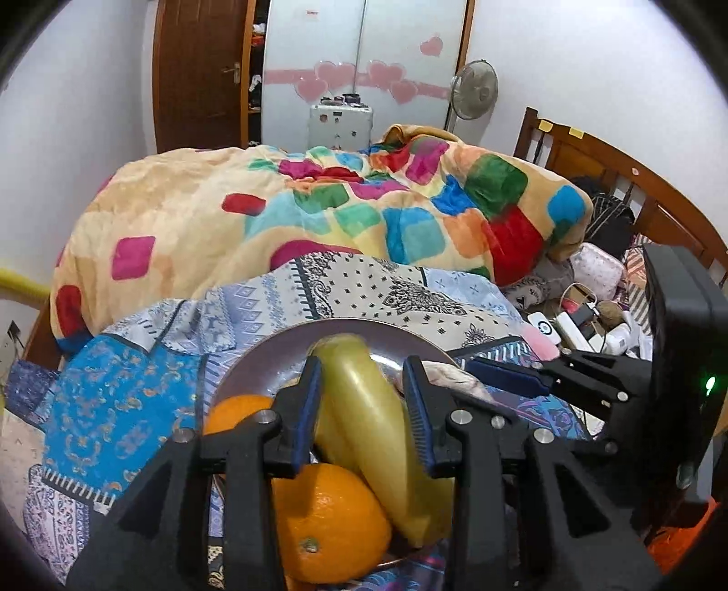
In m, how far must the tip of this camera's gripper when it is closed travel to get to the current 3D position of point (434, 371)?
0.072

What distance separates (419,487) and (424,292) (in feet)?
0.845

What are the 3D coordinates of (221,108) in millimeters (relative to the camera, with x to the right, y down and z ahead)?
(-1198, -1547, 1734)

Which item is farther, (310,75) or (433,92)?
(433,92)

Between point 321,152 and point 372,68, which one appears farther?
point 372,68

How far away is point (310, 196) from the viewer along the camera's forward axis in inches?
22.39

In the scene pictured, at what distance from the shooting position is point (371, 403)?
11.7 cm

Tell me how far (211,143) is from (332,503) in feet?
8.651

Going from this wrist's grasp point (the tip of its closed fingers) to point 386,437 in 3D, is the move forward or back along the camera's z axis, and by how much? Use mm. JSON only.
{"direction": "back", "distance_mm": 27}

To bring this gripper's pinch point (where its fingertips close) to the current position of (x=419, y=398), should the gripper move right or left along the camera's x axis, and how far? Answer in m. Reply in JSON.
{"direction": "right", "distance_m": 0.018}

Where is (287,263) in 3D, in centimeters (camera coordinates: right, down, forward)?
(-10.0, -3.8, 35.3)

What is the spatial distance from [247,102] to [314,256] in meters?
1.696

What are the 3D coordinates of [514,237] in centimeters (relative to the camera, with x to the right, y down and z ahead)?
(30.8, -11.4, 51.0)

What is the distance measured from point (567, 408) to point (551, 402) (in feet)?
0.074

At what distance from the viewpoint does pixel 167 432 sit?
15.6 cm

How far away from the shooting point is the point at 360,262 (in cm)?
39.3

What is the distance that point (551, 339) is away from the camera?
0.521 m

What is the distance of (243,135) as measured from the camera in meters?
1.508

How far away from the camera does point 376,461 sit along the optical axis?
0.099 metres

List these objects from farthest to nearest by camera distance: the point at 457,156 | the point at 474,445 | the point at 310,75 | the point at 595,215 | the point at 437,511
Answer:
the point at 310,75
the point at 595,215
the point at 457,156
the point at 437,511
the point at 474,445

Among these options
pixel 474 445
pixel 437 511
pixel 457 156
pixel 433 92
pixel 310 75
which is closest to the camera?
pixel 474 445

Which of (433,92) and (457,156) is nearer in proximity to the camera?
(457,156)

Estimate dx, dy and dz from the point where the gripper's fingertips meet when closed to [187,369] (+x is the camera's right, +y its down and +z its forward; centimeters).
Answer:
(-15.1, 3.0, 6.8)

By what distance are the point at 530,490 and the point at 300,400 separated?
7.5 cm

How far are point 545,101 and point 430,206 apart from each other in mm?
1285

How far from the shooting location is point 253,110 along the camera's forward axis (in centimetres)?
145.2

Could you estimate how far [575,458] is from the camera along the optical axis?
0.050 m
